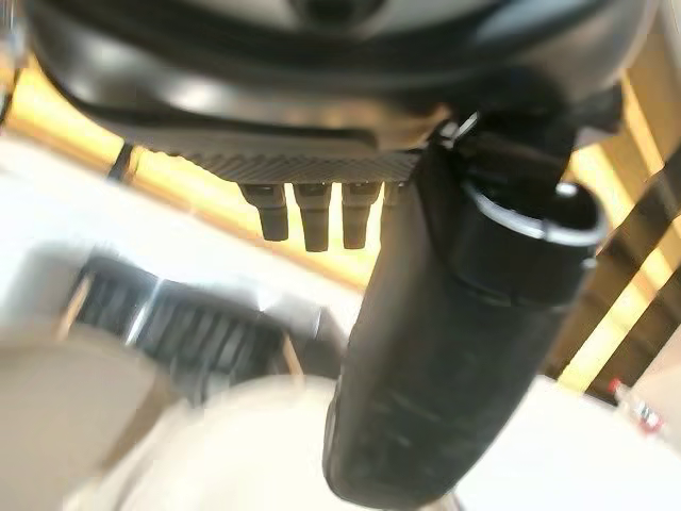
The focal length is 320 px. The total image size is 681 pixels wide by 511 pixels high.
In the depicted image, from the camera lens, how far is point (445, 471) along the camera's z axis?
6.9cm

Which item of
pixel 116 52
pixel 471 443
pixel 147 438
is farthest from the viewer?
pixel 147 438

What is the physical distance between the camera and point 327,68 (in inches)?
1.64

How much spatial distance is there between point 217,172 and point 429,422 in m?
0.074

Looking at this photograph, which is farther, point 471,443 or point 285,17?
point 471,443

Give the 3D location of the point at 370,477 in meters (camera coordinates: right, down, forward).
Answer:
(0.004, 0.048, 0.076)

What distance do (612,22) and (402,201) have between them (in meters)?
0.035

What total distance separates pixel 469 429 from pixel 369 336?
2.5 centimetres

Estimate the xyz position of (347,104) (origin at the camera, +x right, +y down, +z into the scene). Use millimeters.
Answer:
(-1, -24, 46)

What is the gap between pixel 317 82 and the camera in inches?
1.69

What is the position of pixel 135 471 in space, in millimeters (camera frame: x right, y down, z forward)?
(-118, 108, 176)

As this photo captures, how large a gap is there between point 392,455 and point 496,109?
6.8 cm

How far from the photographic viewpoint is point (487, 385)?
0.181ft

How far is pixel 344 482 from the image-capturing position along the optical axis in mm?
81

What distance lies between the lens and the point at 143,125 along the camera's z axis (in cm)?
4.9

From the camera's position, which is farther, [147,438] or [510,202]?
[147,438]

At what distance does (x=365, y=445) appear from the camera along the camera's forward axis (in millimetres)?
72

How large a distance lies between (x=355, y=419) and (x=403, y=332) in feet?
0.087

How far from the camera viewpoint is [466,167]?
47mm

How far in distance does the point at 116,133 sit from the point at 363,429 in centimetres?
7.2

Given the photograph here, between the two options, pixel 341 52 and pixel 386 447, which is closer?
pixel 341 52

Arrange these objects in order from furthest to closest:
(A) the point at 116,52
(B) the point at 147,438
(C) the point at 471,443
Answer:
1. (B) the point at 147,438
2. (C) the point at 471,443
3. (A) the point at 116,52

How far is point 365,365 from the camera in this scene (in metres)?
0.066
